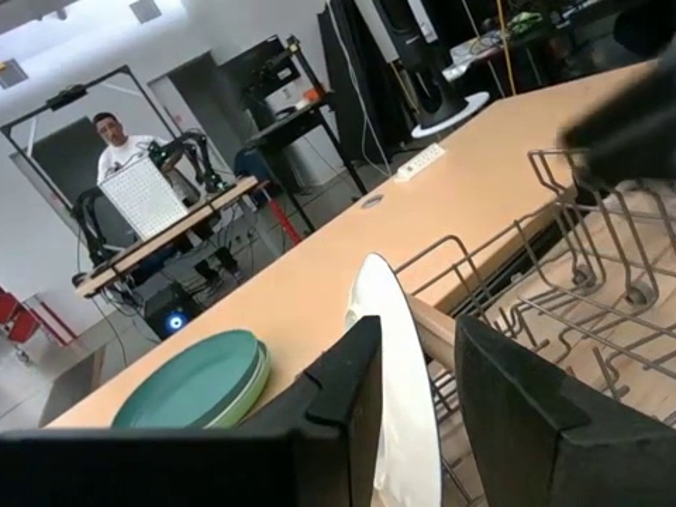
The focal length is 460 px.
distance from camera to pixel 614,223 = 58.4 cm
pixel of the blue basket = not in frame
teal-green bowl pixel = 189,380
